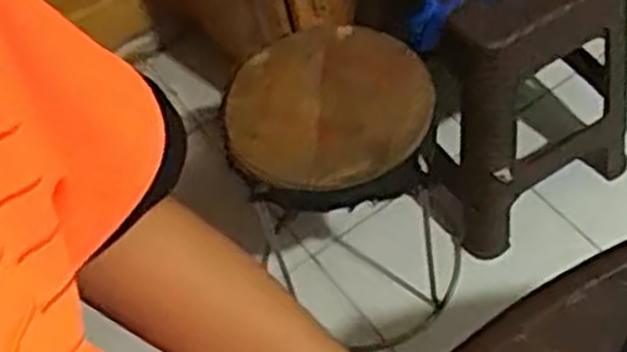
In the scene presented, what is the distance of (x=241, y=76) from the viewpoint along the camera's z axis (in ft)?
4.055

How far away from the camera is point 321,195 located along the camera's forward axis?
113.5 centimetres

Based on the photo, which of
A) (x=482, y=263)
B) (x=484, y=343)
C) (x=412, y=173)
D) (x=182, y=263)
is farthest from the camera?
(x=482, y=263)

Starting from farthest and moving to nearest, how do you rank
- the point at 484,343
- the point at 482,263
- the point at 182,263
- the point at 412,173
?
the point at 482,263
the point at 412,173
the point at 484,343
the point at 182,263

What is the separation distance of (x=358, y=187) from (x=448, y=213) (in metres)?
0.400

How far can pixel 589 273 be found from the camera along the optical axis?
26.06 inches

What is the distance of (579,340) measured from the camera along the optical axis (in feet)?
2.067

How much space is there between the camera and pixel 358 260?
4.913ft

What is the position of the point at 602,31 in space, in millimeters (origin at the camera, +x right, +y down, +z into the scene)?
(424, -213, 1227)

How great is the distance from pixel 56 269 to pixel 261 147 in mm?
848

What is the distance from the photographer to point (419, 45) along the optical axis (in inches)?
48.61

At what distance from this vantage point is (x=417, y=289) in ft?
4.802

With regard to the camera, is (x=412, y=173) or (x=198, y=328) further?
(x=412, y=173)

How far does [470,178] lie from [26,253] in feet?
3.621

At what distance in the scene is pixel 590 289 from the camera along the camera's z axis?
0.649 meters

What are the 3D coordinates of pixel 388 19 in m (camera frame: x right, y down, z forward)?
(0.110, -0.228, 1.255)

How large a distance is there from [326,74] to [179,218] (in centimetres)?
74.9

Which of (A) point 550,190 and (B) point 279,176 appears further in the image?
(A) point 550,190

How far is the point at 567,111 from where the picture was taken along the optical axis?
1.687 metres

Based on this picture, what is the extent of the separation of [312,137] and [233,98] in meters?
0.135

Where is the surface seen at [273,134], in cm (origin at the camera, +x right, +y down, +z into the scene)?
(-5.3, -5.6, 119.9)

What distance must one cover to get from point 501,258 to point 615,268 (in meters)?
0.832

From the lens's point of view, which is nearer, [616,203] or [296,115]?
[296,115]
